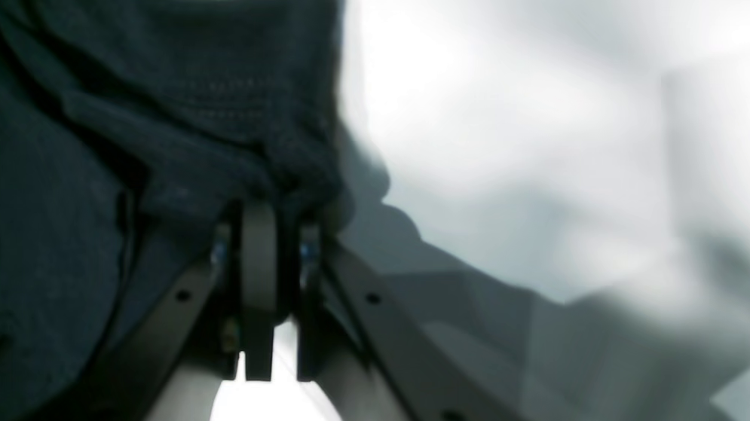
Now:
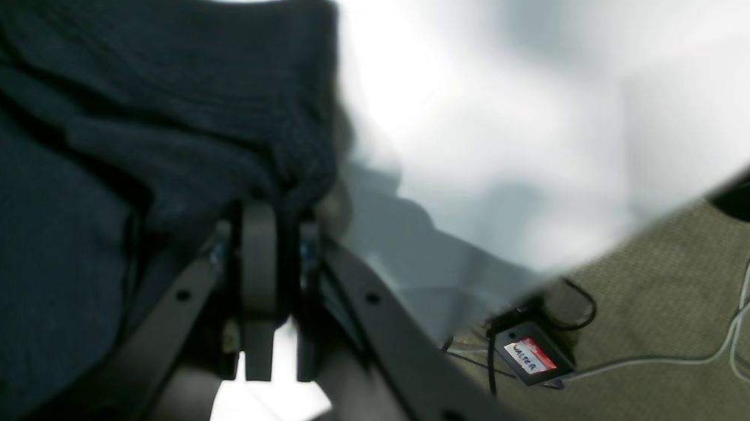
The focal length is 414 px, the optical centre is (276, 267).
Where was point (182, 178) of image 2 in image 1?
moved
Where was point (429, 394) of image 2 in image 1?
on the gripper
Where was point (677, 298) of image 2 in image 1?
out of view
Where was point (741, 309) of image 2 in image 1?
out of view
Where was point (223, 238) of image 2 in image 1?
on the gripper
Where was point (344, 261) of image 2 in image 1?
on the gripper
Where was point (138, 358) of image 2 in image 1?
on the gripper
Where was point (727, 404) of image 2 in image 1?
out of view
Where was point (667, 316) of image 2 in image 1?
out of view
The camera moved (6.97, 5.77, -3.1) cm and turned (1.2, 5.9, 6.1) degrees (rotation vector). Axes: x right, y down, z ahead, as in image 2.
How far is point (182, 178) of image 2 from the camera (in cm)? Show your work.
In image 1: it moved, so can't triangulate
Depth by eye ≈ 14.2 cm
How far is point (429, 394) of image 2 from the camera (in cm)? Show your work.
In image 1: it moves with the camera, so can't triangulate
Depth by eye ≈ 6.1 cm
